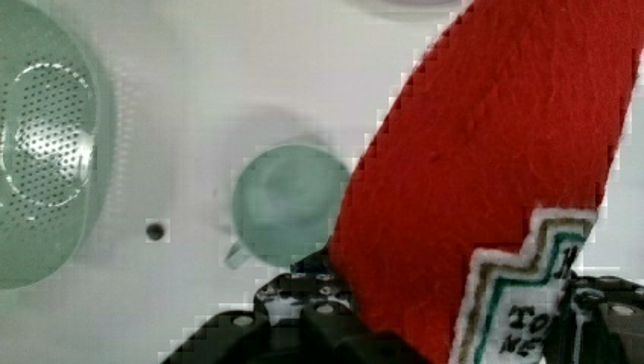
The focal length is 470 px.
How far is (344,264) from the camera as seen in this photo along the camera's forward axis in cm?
13.5

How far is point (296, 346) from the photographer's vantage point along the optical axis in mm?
104

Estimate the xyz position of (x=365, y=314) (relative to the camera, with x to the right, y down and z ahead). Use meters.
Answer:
(0.009, 0.035, 0.120)

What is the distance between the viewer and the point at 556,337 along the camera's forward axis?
0.406 ft

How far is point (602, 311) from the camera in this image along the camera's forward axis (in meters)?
0.11

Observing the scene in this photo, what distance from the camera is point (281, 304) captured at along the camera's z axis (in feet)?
0.36

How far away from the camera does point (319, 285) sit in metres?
0.12

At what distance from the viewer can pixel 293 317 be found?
11.1cm

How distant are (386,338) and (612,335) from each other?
1.93 inches

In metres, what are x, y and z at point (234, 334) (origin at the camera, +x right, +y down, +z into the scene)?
(-0.020, 0.033, 0.099)

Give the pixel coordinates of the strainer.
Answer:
(46, 152)

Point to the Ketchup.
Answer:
(492,152)

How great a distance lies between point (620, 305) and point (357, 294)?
62 mm

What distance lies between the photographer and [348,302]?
117 millimetres
